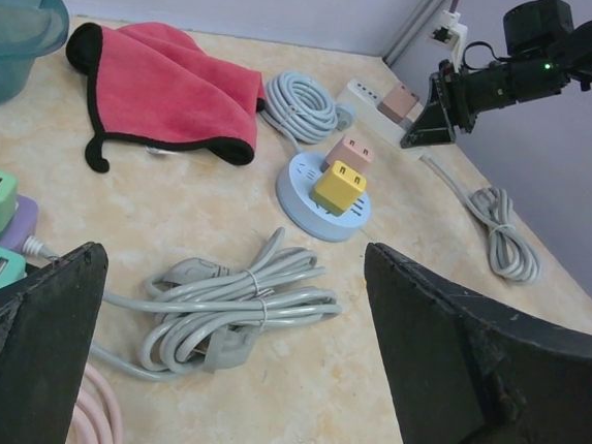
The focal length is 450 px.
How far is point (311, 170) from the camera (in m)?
0.504
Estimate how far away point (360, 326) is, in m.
0.431
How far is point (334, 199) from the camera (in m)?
0.459
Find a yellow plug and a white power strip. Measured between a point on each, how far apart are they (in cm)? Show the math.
Yellow plug: at (340, 186), depth ~ 44.6 cm
White power strip: at (359, 95), depth ~ 68.9 cm
Offset across the image ~ 17.0 cm
Depth offset = 68.9 - 44.6 = 24.3 cm
Total distance = sqrt(offset across the image**2 + depth offset**2) = sqrt(17.0**2 + 24.3**2) = 29.7 cm
